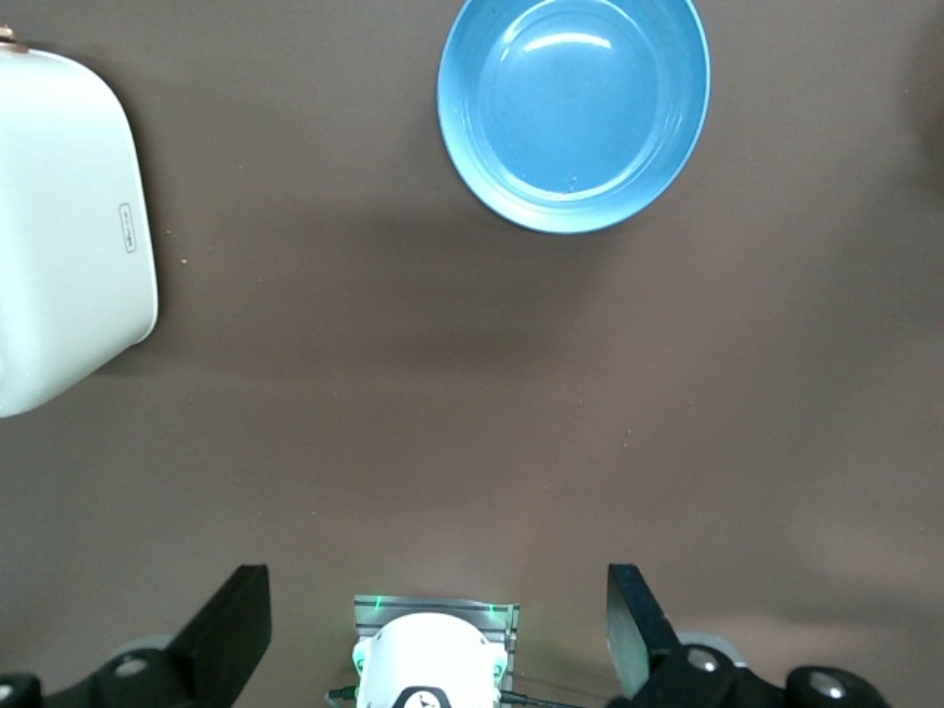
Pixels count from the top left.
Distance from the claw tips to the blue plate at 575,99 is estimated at 385 mm.
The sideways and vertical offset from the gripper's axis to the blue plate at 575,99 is 85 mm to the right and 237 mm up.
